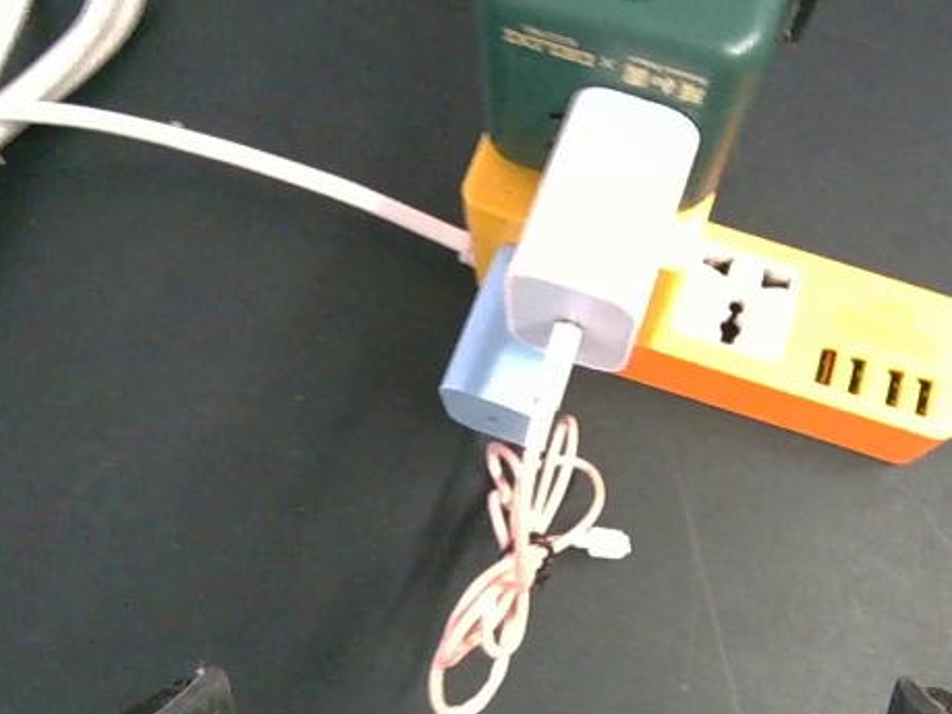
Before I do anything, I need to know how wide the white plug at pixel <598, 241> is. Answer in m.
0.028 metres.
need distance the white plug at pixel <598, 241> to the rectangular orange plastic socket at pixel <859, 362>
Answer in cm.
13.9 centimetres.
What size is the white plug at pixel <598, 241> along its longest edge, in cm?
4.5 centimetres.
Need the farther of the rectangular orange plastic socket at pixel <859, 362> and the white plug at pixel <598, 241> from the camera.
The rectangular orange plastic socket.
